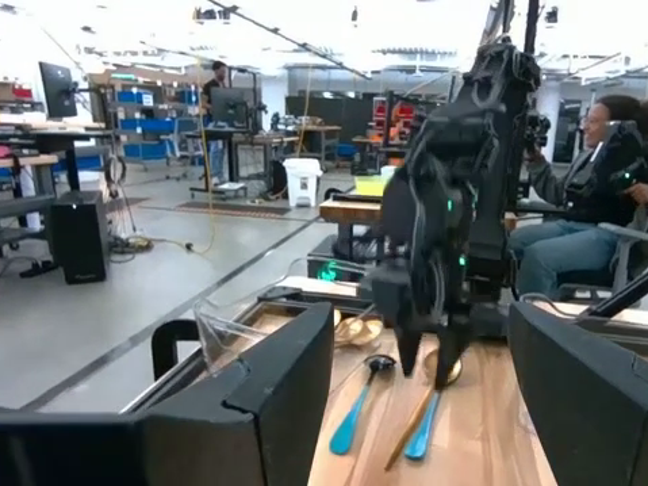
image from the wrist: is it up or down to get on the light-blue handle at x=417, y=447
down

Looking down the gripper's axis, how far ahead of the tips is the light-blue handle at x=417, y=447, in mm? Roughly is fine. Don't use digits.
two hundred fifty-six millimetres

